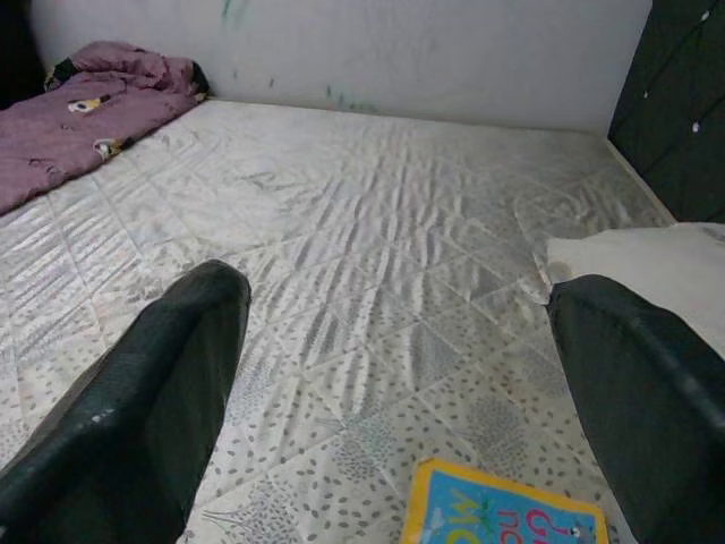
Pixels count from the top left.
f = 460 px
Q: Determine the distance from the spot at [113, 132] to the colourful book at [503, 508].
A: 121.8 cm
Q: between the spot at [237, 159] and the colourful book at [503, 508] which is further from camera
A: The spot at [237, 159]
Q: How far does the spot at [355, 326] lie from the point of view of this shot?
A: 67.0 cm
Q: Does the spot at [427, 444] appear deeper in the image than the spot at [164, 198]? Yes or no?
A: No
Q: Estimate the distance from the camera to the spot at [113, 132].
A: 119.0 cm
